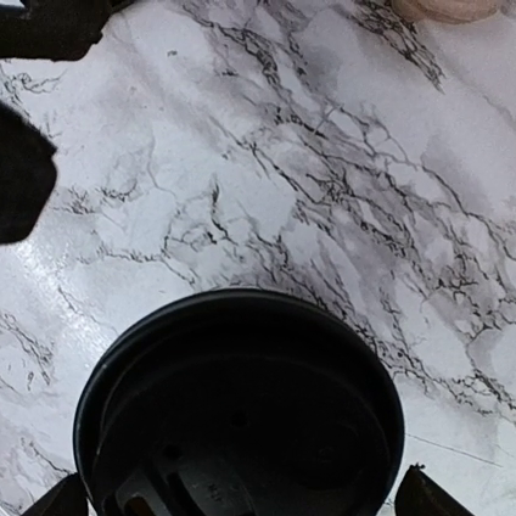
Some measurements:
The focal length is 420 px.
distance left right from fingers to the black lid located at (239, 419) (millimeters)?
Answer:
Left 1 mm.
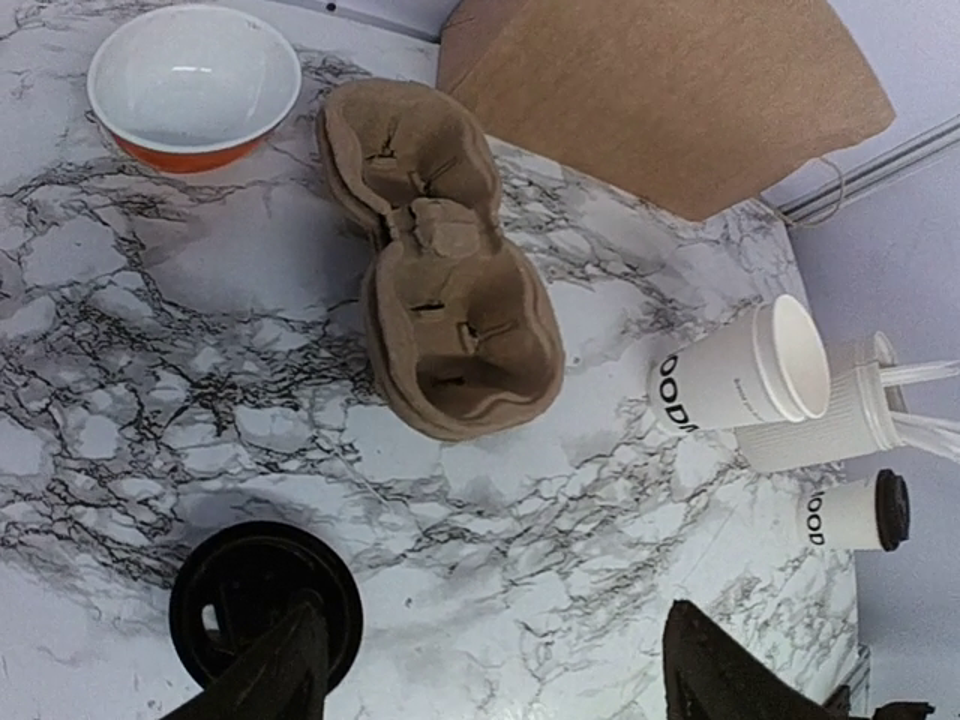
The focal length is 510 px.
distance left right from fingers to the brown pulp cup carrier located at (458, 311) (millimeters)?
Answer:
Left 20 mm.
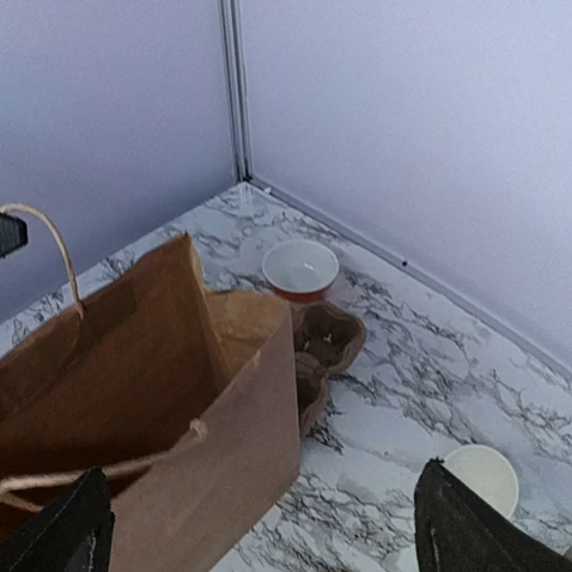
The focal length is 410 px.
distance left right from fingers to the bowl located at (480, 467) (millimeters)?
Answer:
Right 211 mm.
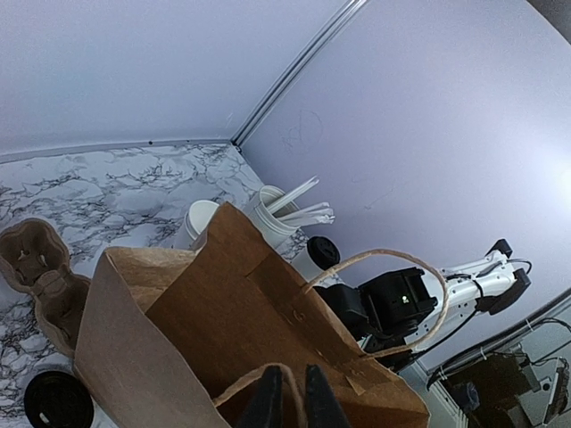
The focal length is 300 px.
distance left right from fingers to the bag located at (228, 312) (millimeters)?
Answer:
Left 53 mm.
